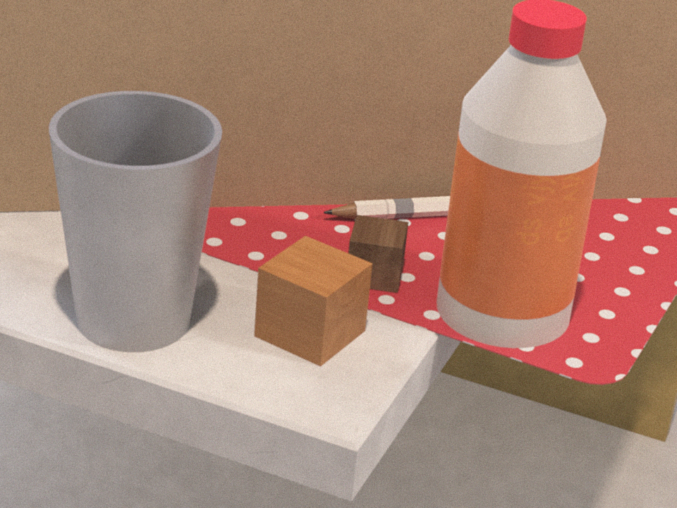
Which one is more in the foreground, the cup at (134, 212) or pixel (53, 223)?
cup at (134, 212)
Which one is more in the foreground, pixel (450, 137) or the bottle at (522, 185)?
bottle at (522, 185)
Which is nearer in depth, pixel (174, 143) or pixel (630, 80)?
pixel (174, 143)
